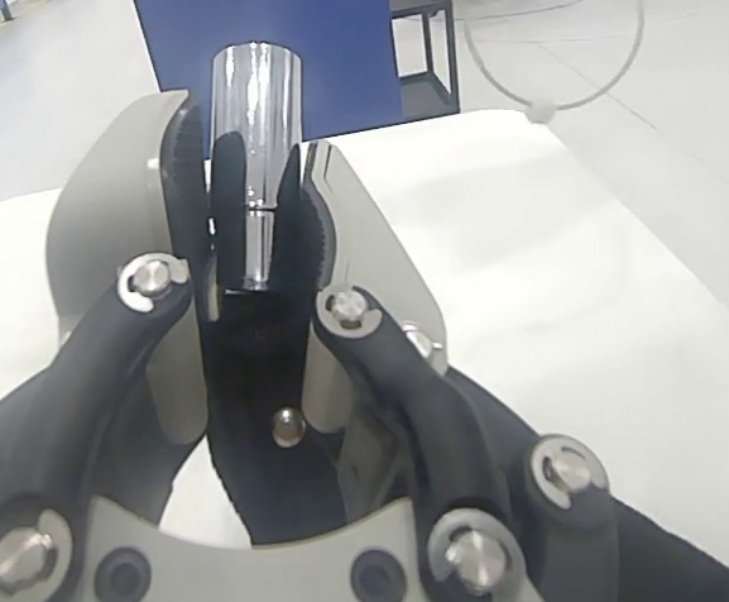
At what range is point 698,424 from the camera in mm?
326

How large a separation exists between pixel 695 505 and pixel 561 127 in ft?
5.693

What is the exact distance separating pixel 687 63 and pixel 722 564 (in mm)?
2212

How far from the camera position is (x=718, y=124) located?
5.726ft

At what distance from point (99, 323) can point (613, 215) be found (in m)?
0.438

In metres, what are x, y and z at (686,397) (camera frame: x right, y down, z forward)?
(0.156, 0.045, 0.338)

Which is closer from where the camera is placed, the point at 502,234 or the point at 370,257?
the point at 370,257

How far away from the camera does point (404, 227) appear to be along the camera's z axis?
0.477 m

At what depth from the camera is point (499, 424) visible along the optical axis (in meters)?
0.095

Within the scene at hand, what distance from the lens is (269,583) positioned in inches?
2.65

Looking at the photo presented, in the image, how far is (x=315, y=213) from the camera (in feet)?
0.373

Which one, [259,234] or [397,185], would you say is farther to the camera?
[397,185]

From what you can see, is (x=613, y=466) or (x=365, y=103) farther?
(x=365, y=103)

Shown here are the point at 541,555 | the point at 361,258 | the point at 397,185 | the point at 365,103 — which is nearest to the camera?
the point at 541,555

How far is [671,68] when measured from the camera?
2050mm

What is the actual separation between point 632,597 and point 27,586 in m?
0.251

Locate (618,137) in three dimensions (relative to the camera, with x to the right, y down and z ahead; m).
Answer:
(0.715, -0.459, 1.769)

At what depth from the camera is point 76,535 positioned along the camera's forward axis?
67mm

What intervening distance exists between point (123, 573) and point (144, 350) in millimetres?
27

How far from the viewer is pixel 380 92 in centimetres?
93.8

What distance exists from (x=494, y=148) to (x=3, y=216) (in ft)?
1.623

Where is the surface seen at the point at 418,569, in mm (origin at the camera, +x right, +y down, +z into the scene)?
(5, 27, 71)

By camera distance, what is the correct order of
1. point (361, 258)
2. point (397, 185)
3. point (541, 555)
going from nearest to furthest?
point (541, 555) < point (361, 258) < point (397, 185)
